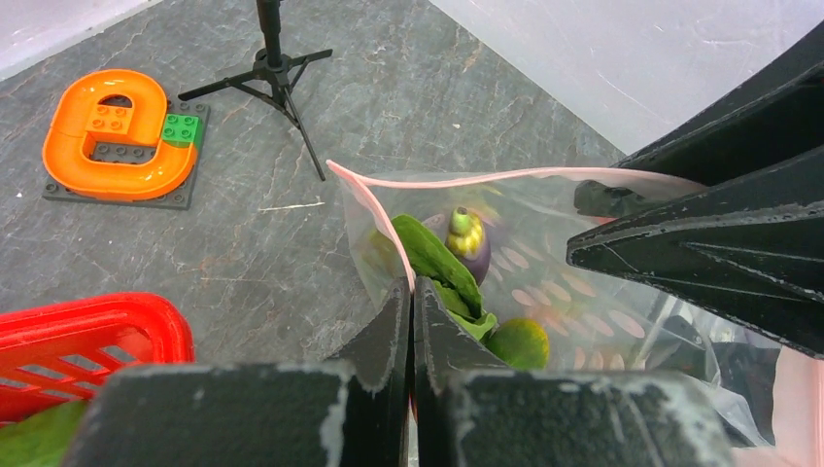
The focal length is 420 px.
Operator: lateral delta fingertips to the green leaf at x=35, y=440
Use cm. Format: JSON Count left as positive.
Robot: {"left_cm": 20}
